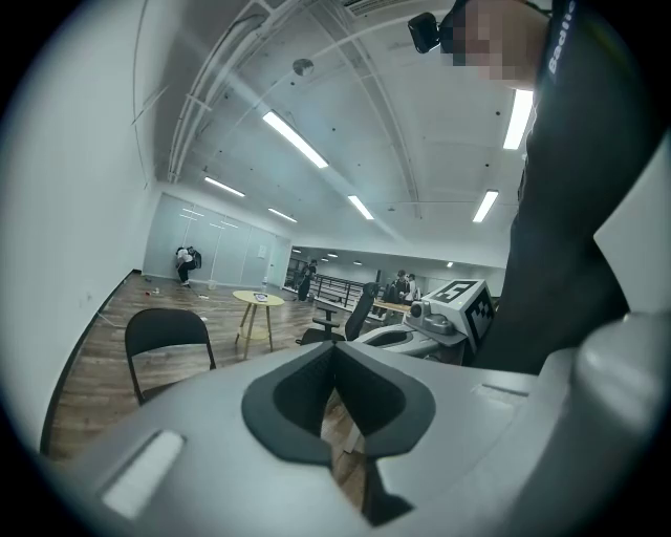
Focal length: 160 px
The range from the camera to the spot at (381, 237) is 4.82 meters.
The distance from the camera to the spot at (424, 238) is 4.29 meters.
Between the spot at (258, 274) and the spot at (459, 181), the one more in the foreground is the spot at (459, 181).
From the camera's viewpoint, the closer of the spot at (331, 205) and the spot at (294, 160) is the spot at (294, 160).
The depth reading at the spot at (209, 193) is 3.77 meters.
